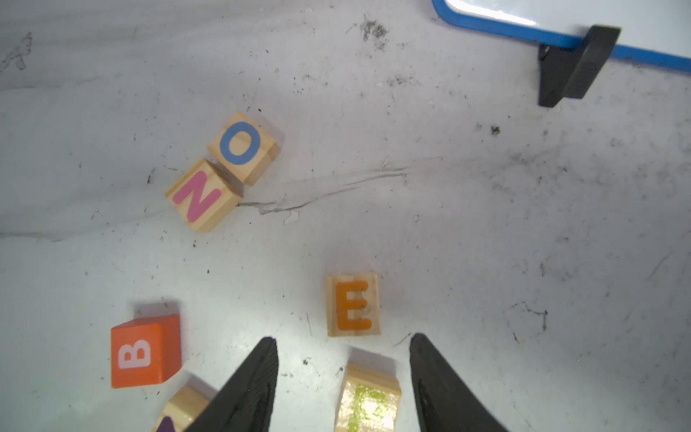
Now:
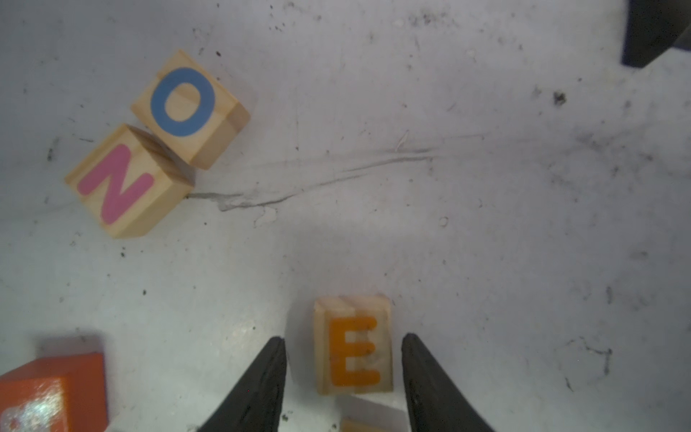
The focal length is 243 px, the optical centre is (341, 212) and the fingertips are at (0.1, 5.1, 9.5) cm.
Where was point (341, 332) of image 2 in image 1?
[344, 292]
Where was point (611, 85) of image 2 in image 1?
[532, 120]
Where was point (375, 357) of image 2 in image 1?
[367, 310]
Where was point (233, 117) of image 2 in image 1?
[271, 151]
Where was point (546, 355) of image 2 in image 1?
[496, 316]
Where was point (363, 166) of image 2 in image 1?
[358, 181]
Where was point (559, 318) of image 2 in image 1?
[505, 287]
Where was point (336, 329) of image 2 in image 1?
[340, 290]
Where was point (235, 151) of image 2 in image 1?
[270, 173]
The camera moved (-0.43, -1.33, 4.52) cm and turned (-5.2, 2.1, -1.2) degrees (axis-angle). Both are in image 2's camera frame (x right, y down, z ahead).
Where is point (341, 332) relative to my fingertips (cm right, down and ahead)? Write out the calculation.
Same point in image 1: (344, 292)
Lens distortion: small
Corrected for the turn = (344, 292) rotated by (5.2, -2.1, 1.2) degrees = (334, 268)
Parallax in y = 268 − 332 = -64 px
Pixels from centre = 268 − 212 = 56 px
Depth = (focal length × move down − pixels from centre × move ahead) ÷ parallax = (243 × (-1.33) − 56 × 4.52) ÷ (-64) = (-323.19 − 253.12) ÷ (-64) = -576.31 ÷ (-64) = 9.0 cm
Right of the camera ≈ 0.0 cm
Down from the camera ≈ 4.1 cm
Offset = (right, down, depth) − fingertips = (0.0, 4.1, 9.0) − (0.1, 5.1, 9.5) = (-0.1, -1.0, -0.5) cm
Between the fingers? maybe
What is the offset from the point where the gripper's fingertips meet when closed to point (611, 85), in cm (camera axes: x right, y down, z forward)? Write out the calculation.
Same point in image 1: (532, 120)
Lens distortion: small
Corrected for the turn = (532, 120) rotated by (5.2, -2.1, 1.2) degrees = (527, 101)
Parallax in x = 527 − 611 = -84 px
Pixels from centre = 527 − 341 = 186 px
Depth = (focal length × move right − pixels from centre × move ahead) ÷ parallax = (243 × (-0.43) − 186 × 4.52) ÷ (-84) = (-104.49 − 840.72) ÷ (-84) = -945.21 ÷ (-84) = 11.3 cm
Right of the camera ≈ 12.6 cm
Down from the camera ≈ -5.5 cm
Offset = (right, down, depth) − fingertips = (12.6, -5.5, 11.3) − (0.1, 5.1, 9.5) = (12.5, -10.6, 1.8) cm
Between the fingers? no
